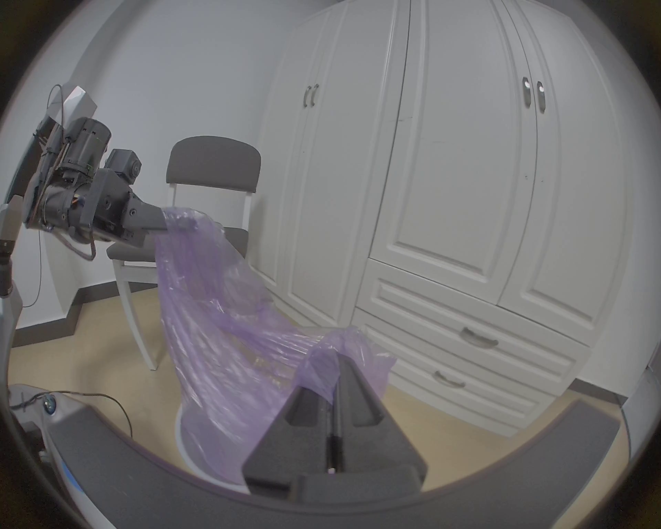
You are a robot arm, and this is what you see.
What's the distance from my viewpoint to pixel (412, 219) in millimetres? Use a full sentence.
From the look of it, pixel (412, 219) is 467 mm from the camera.

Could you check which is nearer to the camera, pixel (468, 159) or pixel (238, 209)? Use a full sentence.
Between pixel (468, 159) and pixel (238, 209), the one that comes first in depth is pixel (468, 159).

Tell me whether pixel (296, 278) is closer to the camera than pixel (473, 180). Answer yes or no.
no

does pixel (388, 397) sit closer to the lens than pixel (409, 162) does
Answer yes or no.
no

